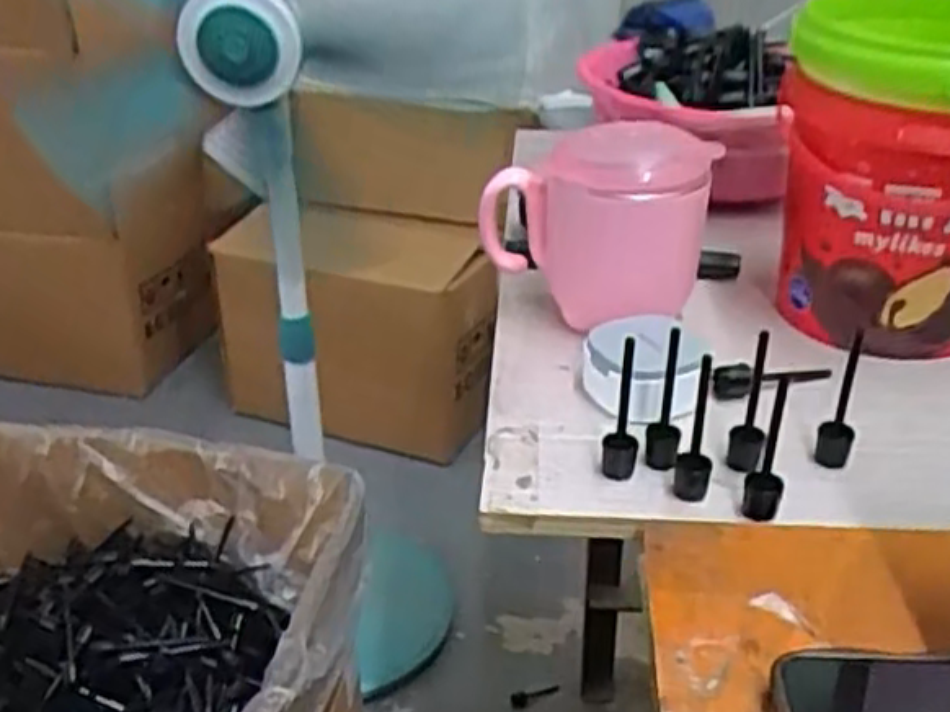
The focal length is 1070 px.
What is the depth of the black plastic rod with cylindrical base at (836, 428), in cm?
44.7
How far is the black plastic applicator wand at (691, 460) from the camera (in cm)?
42.6
